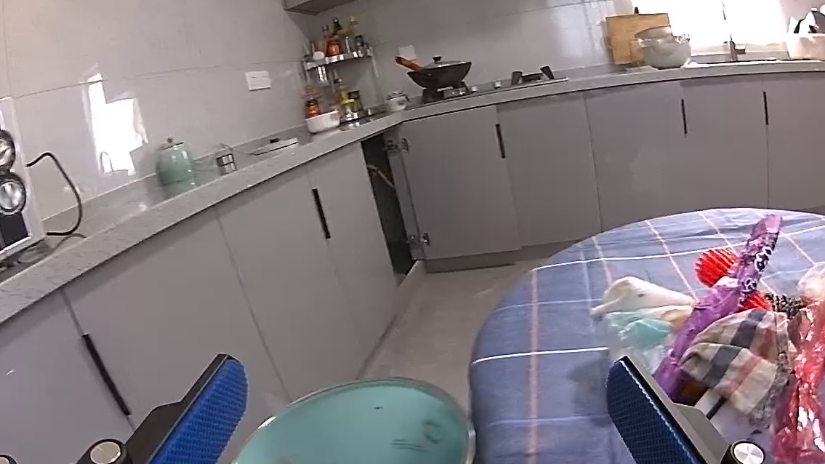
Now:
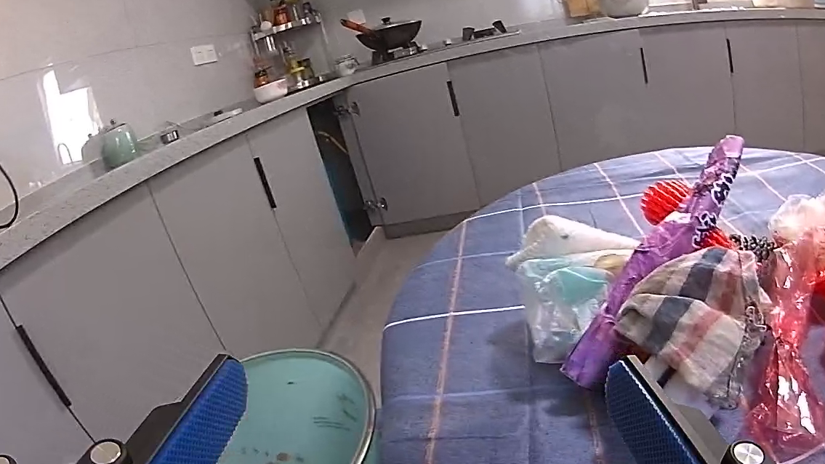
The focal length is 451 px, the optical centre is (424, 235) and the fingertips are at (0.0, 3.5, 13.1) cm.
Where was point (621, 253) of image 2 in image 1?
[681, 308]
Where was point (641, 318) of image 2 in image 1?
[702, 361]
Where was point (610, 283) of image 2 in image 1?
[673, 333]
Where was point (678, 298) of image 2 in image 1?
[730, 346]
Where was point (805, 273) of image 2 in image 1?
[824, 328]
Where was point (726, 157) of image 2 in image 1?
[767, 232]
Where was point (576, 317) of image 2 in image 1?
[647, 359]
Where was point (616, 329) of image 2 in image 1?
[682, 369]
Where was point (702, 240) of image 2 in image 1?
[745, 301]
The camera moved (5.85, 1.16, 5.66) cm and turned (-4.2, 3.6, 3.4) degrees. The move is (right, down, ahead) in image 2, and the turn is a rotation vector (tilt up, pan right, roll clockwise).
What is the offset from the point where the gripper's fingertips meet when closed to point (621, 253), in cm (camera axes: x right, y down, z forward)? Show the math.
In image 1: (681, 308)
Lens distortion: too large to triangulate
Depth by eye ≈ 26.2 cm
Right of the camera ≈ 12.3 cm
Down from the camera ≈ 1.1 cm
From the fingertips = (right, down, depth) − fingertips = (12.3, 1.1, 26.2) − (0.0, 3.5, 13.1) = (12.3, -2.4, 13.1) cm
If I closed now, would that point be between the fingertips? no
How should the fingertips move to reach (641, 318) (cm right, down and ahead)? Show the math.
In image 1: (702, 361)
Lens distortion: too large to triangulate
Depth by eye ≈ 19.0 cm
Right of the camera ≈ 10.1 cm
Down from the camera ≈ 3.8 cm
From the fingertips = (right, down, depth) − fingertips = (10.1, 3.8, 19.0) − (0.0, 3.5, 13.1) = (10.1, 0.3, 5.9) cm
If I closed now, would that point be between the fingertips? no
